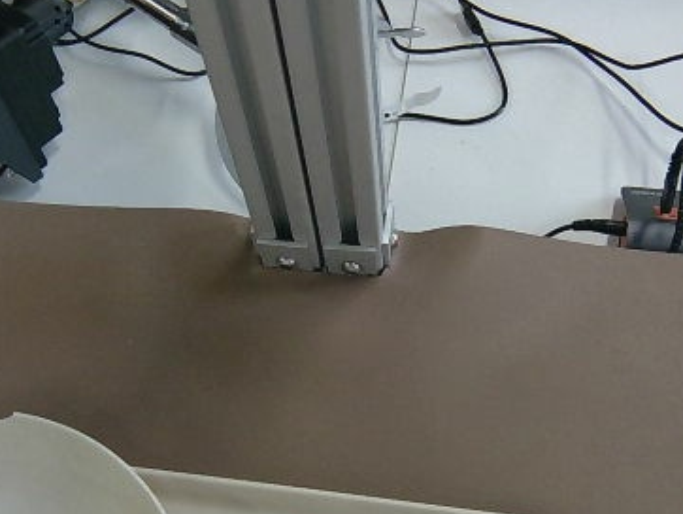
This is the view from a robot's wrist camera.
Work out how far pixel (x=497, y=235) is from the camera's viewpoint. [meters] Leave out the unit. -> 0.44
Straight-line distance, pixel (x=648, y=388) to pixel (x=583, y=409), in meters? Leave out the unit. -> 0.03
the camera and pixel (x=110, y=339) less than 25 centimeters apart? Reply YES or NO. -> NO
